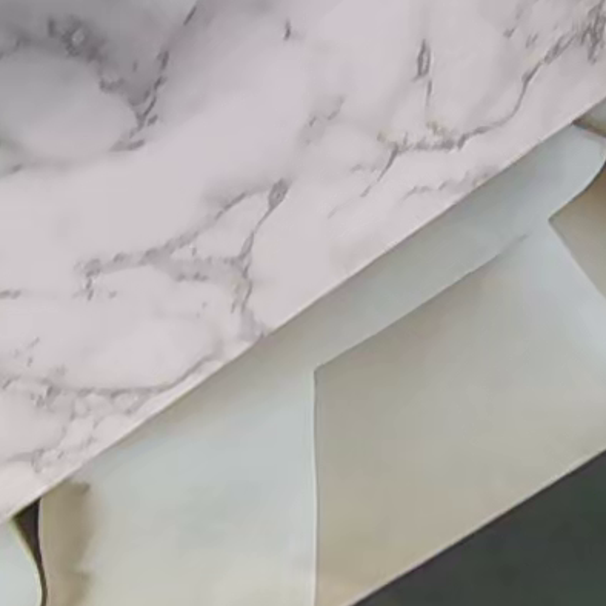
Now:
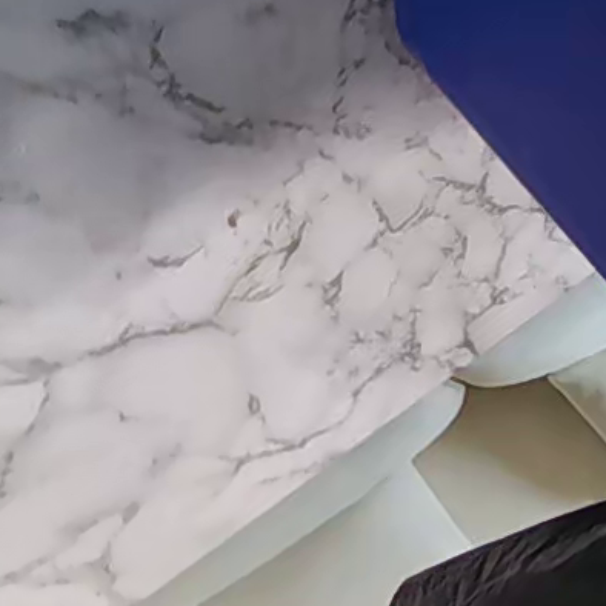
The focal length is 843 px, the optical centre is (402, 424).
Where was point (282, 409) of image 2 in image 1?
[450, 79]
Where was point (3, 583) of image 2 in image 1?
[143, 261]
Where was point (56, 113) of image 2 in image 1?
out of view
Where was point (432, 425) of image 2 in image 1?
[573, 180]
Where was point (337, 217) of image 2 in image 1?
out of view
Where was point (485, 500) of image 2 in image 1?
out of view
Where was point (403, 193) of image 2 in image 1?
out of view
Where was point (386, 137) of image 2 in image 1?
out of view
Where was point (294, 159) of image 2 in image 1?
out of view
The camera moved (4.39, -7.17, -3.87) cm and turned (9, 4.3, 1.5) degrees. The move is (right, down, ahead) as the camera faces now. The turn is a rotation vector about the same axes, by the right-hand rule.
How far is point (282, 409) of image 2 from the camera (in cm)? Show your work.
Match in image 1: (450, 79)
Lens distortion: small
Without the rotation = (450, 79) rotated by (-9, -4.3, -1.5) degrees = (379, 225)
Disparity in y = 225 - 409 = -184 px
Pixels from centre = 225 - 424 = -199 px
Depth = (focal length * move down - pixels from centre * move ahead) / disparity = (843 * (-7.17) - (-199) * (-3.87)) / (-184) = (-6044.31 - 770.13) / (-184) = -6814.44 / (-184) = 37.0 cm
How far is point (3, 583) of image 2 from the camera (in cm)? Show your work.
Match in image 1: (143, 261)
Lens distortion: small
Without the rotation = (143, 261) rotated by (-9, -4.3, -1.5) degrees = (75, 401)
Disparity in y = 401 - 583 = -182 px
Pixels from centre = 401 - 424 = -23 px
Depth = (focal length * move down - pixels from centre * move ahead) / disparity = (843 * (-7.17) - (-23) * (-3.87)) / (-182) = (-6044.31 - 89.01) / (-182) = -6133.32 / (-182) = 33.7 cm
